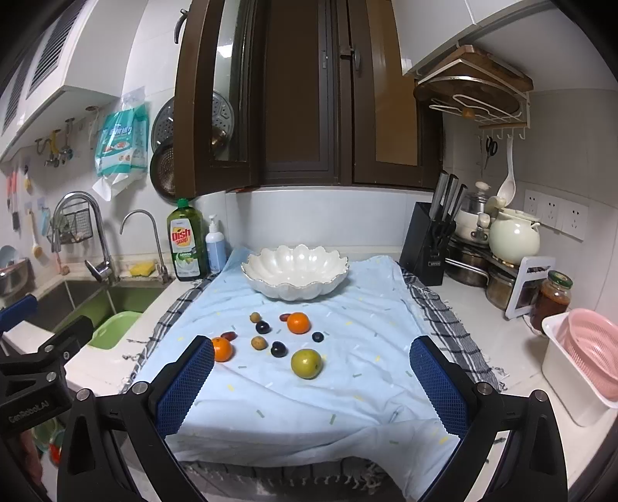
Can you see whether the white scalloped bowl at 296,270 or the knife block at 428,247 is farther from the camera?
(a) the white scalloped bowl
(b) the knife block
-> (a) the white scalloped bowl
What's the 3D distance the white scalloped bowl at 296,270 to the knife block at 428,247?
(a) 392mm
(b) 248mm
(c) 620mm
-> (a) 392mm
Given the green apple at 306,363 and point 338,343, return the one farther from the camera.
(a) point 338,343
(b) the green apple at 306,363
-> (a) point 338,343
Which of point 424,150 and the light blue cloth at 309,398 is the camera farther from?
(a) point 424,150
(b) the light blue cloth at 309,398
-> (a) point 424,150
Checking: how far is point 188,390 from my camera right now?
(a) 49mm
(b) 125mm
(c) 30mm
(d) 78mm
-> (d) 78mm
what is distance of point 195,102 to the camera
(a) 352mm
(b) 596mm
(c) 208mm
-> (a) 352mm
